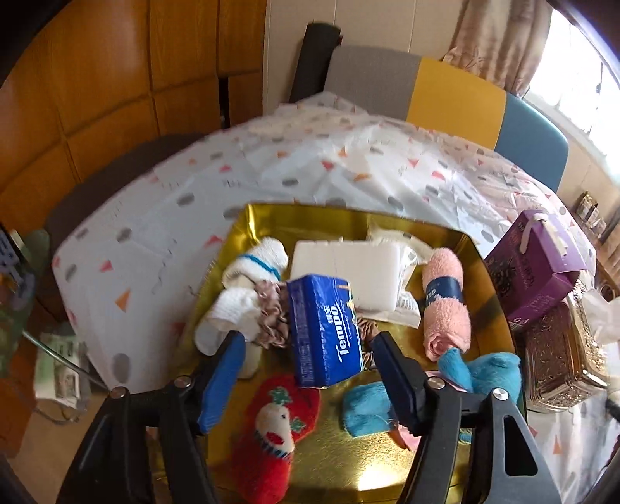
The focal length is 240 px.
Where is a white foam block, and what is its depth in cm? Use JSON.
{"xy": [369, 264], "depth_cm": 19.6}
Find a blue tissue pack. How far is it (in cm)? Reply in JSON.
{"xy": [326, 343], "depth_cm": 13.8}
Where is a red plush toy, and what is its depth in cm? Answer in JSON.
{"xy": [283, 412], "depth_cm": 12.7}
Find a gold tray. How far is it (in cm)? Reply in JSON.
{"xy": [336, 468], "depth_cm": 13.3}
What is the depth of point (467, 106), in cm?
58.6
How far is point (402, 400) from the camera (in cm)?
7.1
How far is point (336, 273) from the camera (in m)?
0.201
